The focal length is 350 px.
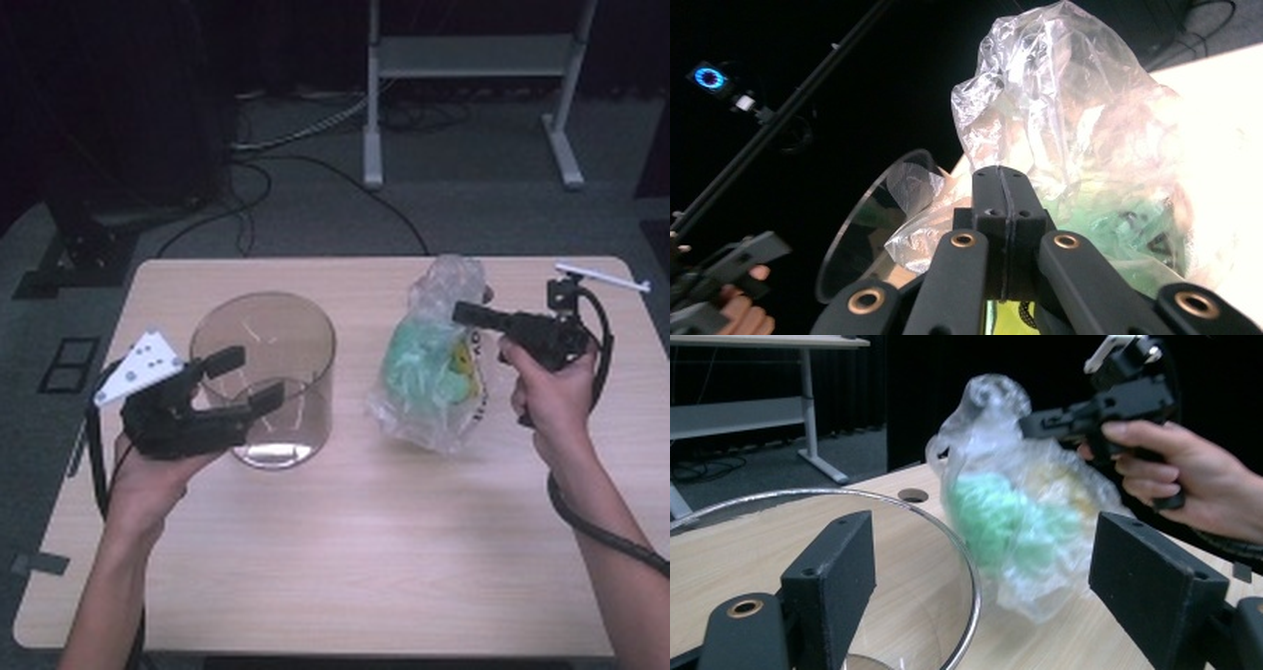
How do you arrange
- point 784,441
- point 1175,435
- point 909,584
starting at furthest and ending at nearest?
point 784,441
point 1175,435
point 909,584

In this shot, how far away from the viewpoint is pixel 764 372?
1.984 m

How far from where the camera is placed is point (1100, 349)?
1.153 feet

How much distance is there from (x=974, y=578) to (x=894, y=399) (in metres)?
1.530

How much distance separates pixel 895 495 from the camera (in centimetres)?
56.0

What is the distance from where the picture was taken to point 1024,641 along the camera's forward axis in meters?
0.342

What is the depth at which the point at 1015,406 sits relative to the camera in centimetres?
31.7

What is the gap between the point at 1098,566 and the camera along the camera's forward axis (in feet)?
0.361

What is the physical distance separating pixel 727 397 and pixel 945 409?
1250mm

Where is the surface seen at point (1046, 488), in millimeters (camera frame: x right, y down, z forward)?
(66, -11, 290)

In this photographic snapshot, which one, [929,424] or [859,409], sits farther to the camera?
[859,409]

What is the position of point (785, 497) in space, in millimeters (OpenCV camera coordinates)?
(-107, -3, 202)

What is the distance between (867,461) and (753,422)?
0.710m

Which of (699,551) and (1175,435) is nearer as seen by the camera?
(699,551)

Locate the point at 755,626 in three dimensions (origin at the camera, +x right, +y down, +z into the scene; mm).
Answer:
(-36, 21, 57)

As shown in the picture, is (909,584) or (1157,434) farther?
(1157,434)

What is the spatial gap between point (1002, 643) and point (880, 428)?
2755 mm

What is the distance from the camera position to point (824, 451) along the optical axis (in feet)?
7.831

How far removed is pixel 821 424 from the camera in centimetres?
250.3

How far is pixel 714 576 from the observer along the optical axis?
178mm

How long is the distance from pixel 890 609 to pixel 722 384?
2.195 m

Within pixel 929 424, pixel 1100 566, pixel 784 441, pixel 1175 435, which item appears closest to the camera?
pixel 1100 566

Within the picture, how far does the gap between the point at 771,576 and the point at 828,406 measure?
2552 mm
